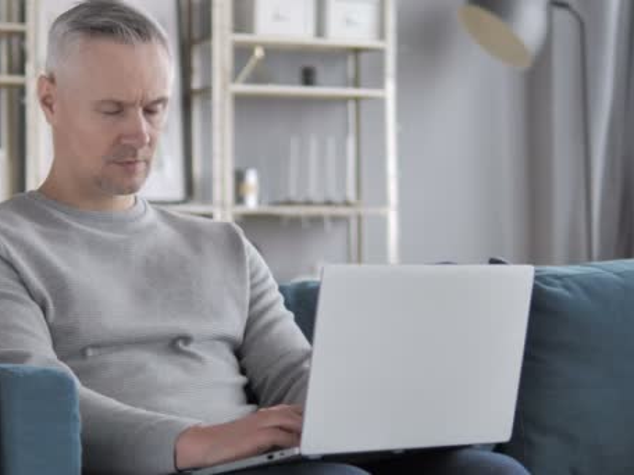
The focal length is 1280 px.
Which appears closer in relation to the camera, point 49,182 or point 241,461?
point 241,461

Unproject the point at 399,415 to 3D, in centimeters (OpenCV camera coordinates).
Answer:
(10, 22, 156)

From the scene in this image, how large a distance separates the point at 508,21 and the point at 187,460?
3.24m

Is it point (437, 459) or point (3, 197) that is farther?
point (3, 197)

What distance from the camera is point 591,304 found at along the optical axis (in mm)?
2135

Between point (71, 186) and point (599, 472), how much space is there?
0.97 metres

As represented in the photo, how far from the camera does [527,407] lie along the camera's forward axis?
2.09m

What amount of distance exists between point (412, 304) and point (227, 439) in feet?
0.89

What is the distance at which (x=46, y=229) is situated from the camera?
1.78m

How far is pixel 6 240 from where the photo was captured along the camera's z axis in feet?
5.58

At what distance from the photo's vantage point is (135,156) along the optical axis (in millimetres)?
1819

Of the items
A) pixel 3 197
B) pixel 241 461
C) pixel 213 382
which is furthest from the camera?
pixel 3 197

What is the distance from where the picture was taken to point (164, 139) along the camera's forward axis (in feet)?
15.3

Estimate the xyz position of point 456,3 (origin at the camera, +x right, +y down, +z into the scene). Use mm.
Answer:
(573, -961, 5273)

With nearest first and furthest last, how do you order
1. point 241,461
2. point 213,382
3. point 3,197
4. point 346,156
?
point 241,461, point 213,382, point 3,197, point 346,156

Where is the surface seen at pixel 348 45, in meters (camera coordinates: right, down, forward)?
(0.12, -0.71, 4.73)

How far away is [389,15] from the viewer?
4744 millimetres

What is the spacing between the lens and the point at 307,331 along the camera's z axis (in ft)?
6.93

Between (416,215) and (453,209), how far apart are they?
0.17 meters

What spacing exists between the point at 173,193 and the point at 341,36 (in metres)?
0.85

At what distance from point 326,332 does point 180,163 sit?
10.8 ft

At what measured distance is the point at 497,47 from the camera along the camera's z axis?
480 centimetres

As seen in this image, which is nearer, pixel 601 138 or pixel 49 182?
pixel 49 182
